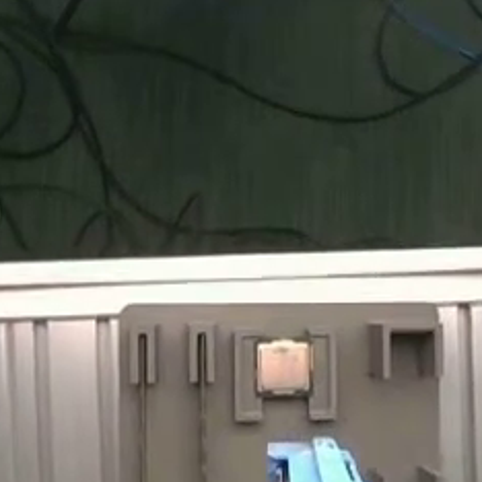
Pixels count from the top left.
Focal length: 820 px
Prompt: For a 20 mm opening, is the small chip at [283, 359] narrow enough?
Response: nope

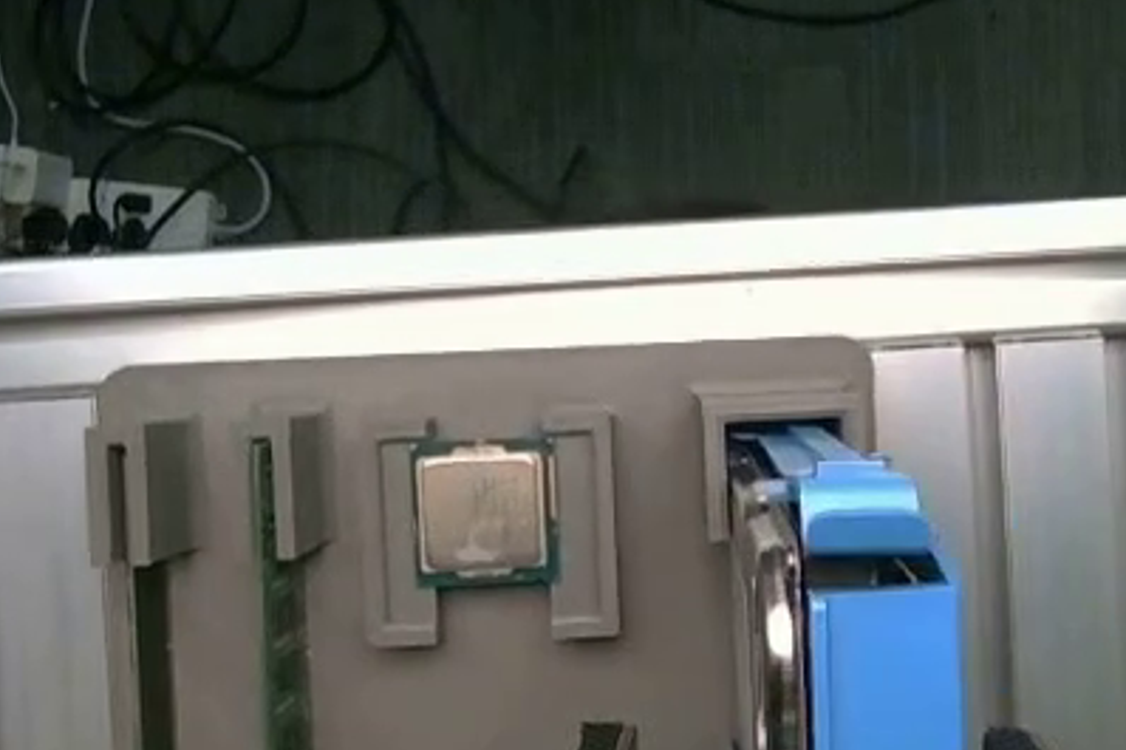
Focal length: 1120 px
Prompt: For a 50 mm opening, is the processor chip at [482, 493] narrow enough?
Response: yep

